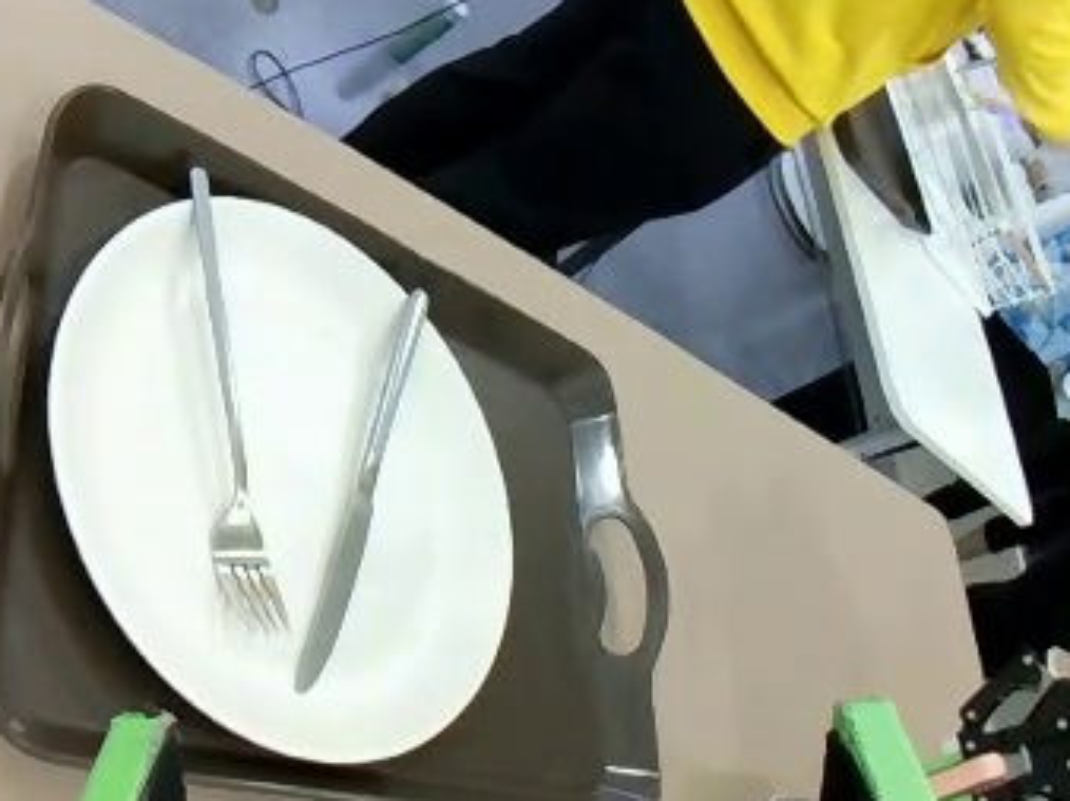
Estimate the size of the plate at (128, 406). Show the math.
Physical span ≈ 25.3 cm
Edges: (161, 206), (396, 754)
Span in pixels = √((396 - 161)² + (754 - 206)²) = 596 px
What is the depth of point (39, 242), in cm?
43.0
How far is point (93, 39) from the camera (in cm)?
50.6
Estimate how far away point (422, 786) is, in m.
0.495
